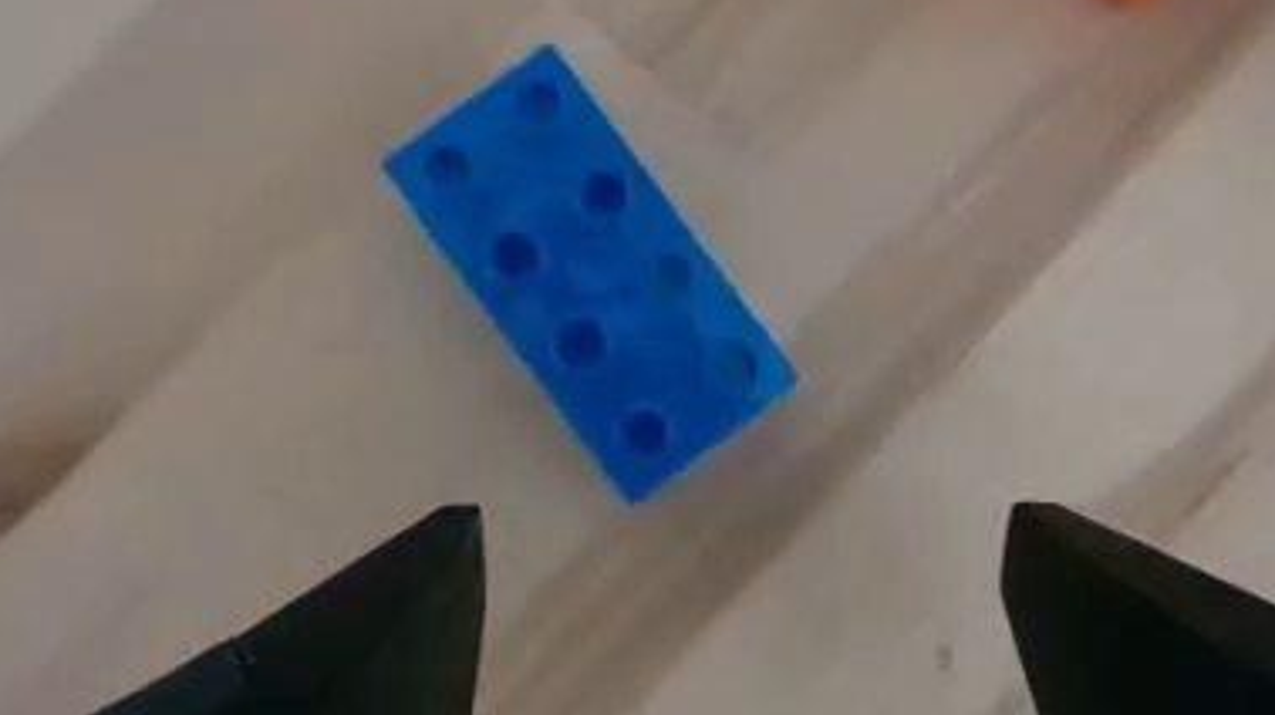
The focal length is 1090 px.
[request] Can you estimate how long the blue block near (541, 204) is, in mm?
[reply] About 64 millimeters.
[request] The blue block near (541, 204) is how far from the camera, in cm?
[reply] Maybe 16.4 centimeters.
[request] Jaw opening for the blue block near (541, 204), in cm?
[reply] About 3.1 centimeters.
